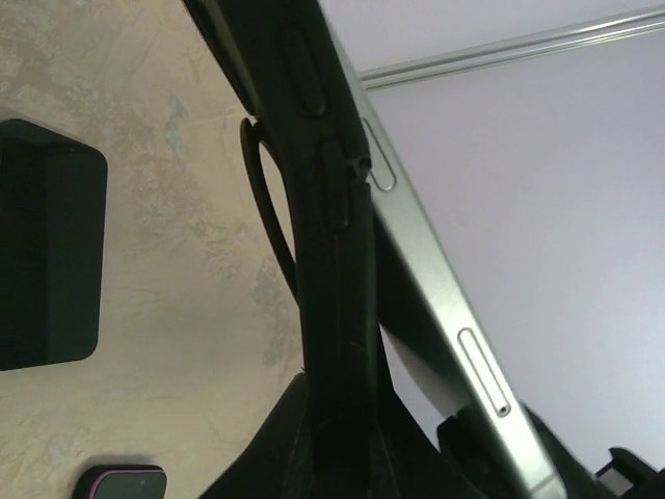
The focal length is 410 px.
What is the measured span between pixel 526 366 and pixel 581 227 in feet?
0.832

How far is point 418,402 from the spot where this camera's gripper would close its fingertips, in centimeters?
71.1

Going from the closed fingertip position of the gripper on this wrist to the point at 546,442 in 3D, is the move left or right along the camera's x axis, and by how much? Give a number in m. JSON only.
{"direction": "right", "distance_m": 0.044}

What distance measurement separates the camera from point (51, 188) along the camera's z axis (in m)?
0.254

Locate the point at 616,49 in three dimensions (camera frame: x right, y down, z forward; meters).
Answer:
(0.473, -0.337, 0.672)

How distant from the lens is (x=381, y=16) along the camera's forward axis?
62.3 cm

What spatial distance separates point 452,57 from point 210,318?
0.633 m

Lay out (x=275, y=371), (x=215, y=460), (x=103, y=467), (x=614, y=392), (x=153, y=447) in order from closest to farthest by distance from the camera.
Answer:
(x=103, y=467) < (x=153, y=447) < (x=215, y=460) < (x=275, y=371) < (x=614, y=392)

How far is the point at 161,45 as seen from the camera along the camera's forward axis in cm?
37.9

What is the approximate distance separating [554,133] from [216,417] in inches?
27.01

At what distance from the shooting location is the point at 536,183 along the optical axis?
0.701 metres

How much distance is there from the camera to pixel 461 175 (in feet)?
2.425

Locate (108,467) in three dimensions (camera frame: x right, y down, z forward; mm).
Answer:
(-156, 150, 278)

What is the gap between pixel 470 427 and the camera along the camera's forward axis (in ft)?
0.275

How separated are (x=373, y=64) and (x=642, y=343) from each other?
66.5 cm

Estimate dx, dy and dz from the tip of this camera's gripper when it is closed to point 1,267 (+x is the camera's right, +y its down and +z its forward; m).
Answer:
(-0.187, -0.024, 0.128)

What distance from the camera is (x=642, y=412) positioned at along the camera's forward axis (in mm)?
640

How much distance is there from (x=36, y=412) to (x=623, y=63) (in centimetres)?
88.7

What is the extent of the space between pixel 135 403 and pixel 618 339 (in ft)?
2.317

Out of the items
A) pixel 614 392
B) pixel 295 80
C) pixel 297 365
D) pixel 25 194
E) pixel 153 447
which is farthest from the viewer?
pixel 614 392

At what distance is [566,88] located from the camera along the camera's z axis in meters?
0.693

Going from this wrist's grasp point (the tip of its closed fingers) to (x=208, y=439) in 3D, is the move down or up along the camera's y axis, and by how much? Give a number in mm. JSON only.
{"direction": "down", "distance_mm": 150}

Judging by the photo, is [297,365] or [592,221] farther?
[592,221]

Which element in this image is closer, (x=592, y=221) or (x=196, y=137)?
(x=196, y=137)

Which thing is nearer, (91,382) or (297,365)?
(91,382)

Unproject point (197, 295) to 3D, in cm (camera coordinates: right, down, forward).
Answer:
(-13.4, 4.4, 39.9)

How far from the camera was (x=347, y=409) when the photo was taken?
0.211ft
